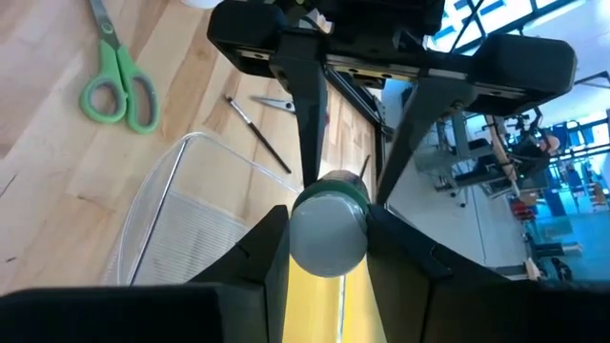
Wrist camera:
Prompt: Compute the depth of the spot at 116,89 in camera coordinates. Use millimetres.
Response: 317 mm

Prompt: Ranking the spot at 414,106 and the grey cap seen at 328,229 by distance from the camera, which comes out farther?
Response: the spot at 414,106

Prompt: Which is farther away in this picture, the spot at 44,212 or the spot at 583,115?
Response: the spot at 583,115

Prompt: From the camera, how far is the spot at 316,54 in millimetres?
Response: 170 mm

